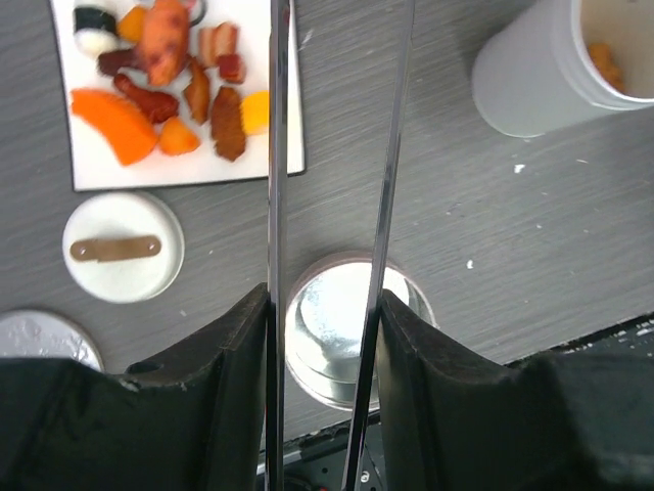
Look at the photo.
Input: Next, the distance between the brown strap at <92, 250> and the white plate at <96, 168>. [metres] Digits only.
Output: 0.075
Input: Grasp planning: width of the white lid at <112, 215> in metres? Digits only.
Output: 0.108
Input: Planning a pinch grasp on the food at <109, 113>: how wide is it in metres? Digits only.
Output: 0.038
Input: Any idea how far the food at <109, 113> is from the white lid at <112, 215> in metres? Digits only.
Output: 0.090
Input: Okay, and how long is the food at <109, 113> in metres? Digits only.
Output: 0.078
